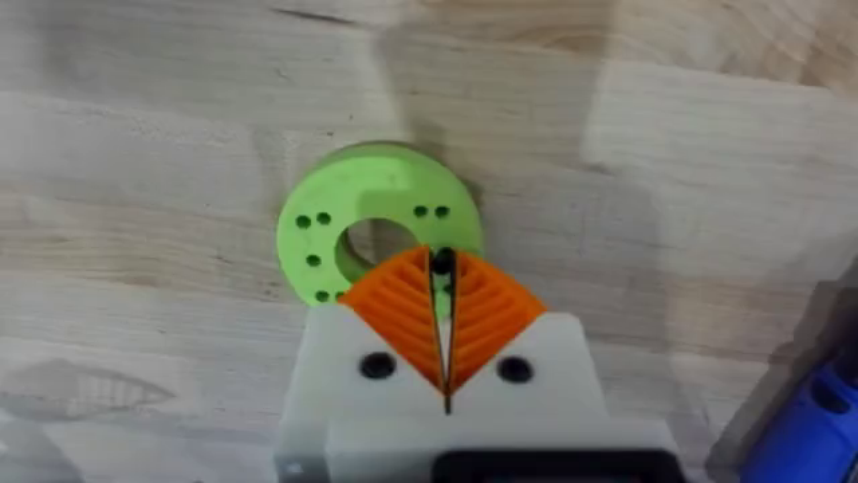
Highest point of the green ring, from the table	20 mm
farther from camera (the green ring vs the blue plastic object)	The blue plastic object
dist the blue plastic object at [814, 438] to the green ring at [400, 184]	233 mm
